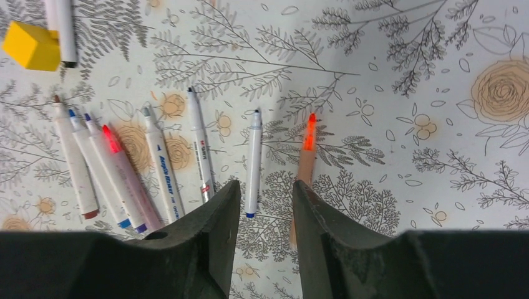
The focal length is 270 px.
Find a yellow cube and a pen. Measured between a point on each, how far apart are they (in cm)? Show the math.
Yellow cube: pixel (30, 46), depth ≈ 20.1 cm
Pen: pixel (256, 129), depth ≈ 20.0 cm
Offset across the image ≈ 18.1 cm
Depth offset = 20.1 − 20.0 = 0.1 cm
Total distance = √(offset across the image² + depth offset²) = √(18.1² + 0.1²) = 18.1 cm
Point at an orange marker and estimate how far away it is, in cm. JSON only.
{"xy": [307, 152], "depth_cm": 19.9}
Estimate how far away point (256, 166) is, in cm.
20.8
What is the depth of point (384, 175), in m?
0.197
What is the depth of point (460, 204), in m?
0.191
